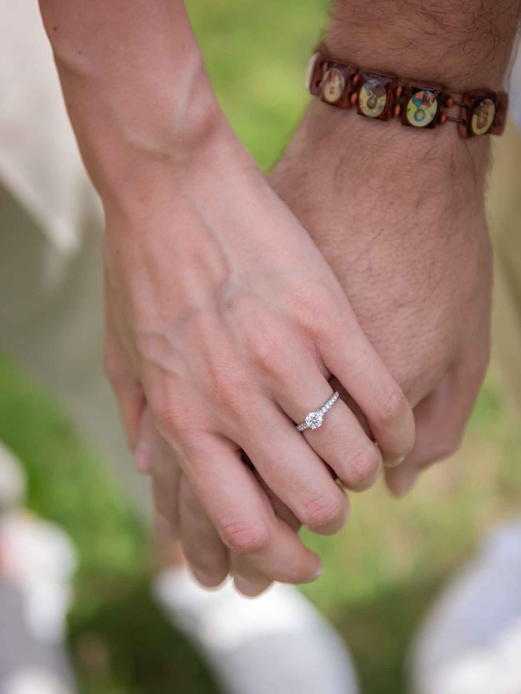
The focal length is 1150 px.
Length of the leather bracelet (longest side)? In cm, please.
roughly 6.8 cm

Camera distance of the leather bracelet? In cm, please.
roughly 37.6 cm

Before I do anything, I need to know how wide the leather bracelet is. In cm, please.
roughly 1.5 cm

